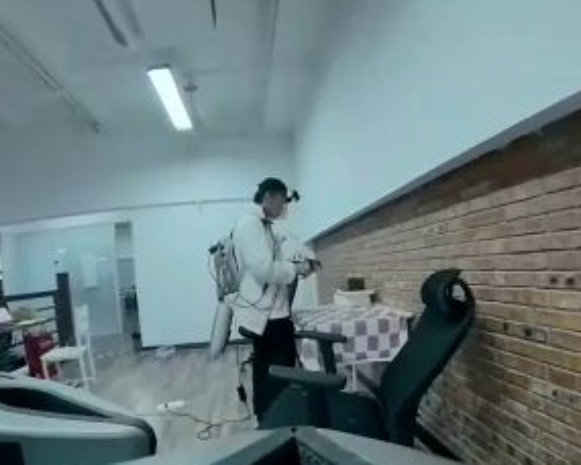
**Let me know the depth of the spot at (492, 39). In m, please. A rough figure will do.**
Roughly 0.82 meters.

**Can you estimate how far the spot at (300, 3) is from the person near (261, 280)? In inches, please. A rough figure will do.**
Roughly 89 inches.

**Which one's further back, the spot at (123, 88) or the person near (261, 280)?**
The spot at (123, 88).

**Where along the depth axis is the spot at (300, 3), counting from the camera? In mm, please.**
Roughly 2295 millimeters.

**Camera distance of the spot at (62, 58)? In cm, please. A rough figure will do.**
Roughly 264 centimeters.

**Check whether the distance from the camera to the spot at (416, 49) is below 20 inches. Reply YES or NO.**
NO.

